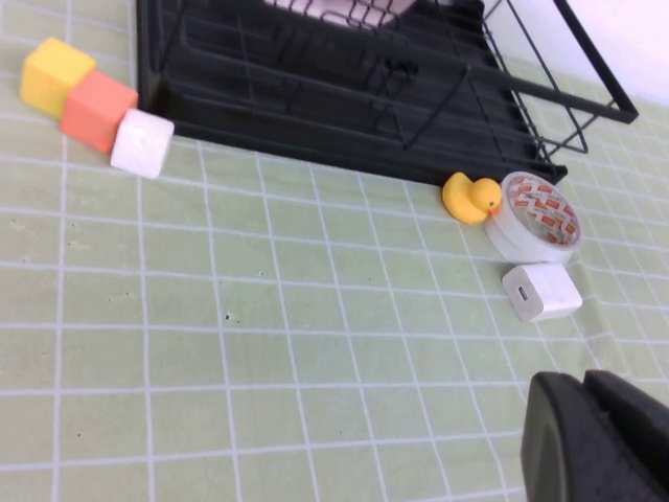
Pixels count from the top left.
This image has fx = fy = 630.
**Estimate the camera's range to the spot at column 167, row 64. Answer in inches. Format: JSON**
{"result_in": 18.7}

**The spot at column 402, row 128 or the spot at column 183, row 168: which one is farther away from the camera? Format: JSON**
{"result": "spot at column 402, row 128"}

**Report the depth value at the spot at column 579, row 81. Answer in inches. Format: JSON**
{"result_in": 32.1}

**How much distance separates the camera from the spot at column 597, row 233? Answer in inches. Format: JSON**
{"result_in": 27.3}

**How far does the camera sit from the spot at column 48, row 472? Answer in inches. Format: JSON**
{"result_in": 12.5}

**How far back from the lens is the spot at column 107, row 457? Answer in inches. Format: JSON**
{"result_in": 13.1}

